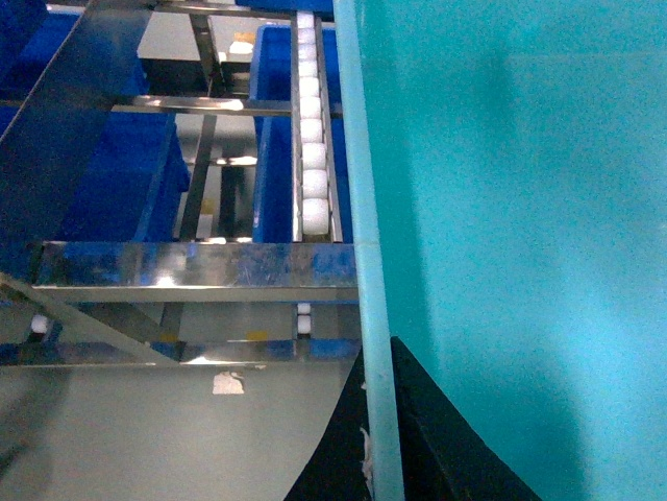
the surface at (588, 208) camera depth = 180 mm
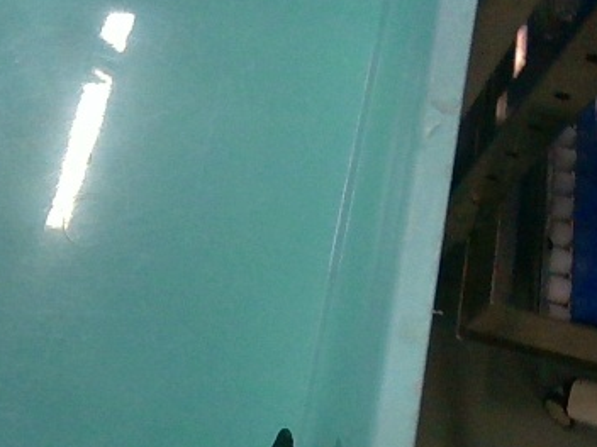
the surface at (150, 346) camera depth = 161 mm
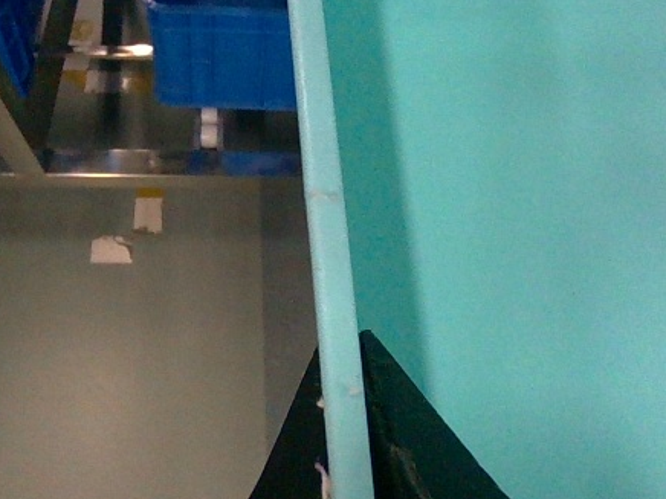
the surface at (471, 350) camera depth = 166 mm
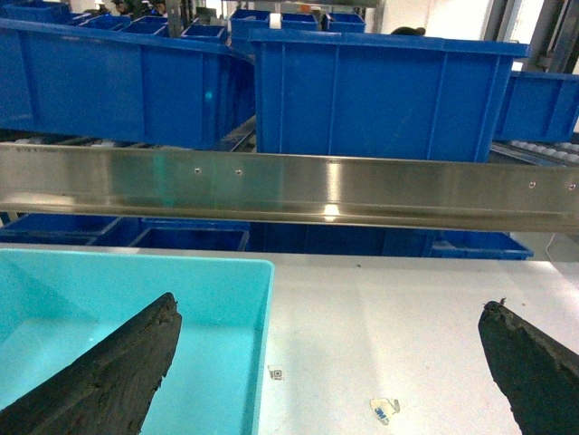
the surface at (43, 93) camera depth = 611 mm
